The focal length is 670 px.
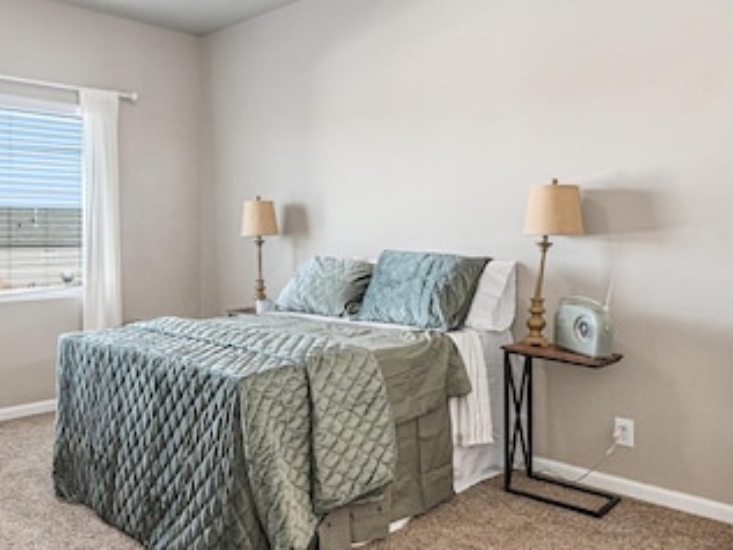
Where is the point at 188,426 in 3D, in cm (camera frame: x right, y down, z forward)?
(-62, 52, 224)

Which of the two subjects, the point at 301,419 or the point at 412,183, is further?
the point at 412,183

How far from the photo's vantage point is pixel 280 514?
7.13 ft

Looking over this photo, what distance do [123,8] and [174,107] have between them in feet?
2.71

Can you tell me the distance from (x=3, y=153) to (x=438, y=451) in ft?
10.1

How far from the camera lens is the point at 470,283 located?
3318 millimetres

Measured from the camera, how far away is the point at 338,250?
13.8 feet

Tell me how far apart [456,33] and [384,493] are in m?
2.38

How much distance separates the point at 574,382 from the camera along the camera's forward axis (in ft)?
11.1

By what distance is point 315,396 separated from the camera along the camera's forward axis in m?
2.34

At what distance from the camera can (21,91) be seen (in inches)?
150

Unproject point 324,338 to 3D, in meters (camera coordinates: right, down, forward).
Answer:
(-0.19, 0.26, 2.78)

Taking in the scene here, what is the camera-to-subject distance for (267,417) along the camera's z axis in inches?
85.9

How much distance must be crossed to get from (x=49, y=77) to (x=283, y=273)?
202 centimetres

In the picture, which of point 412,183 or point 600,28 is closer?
point 600,28

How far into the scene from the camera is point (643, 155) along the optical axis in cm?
314

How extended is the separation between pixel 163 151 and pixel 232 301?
4.05 feet

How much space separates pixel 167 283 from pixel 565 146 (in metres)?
2.88

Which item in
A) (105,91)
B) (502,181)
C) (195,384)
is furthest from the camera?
(105,91)

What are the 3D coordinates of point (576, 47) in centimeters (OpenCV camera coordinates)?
(94, -106, 328)

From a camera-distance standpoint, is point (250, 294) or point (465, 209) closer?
point (465, 209)

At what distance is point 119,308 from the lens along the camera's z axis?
434cm

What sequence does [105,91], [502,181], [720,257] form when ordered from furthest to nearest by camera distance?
[105,91] > [502,181] > [720,257]
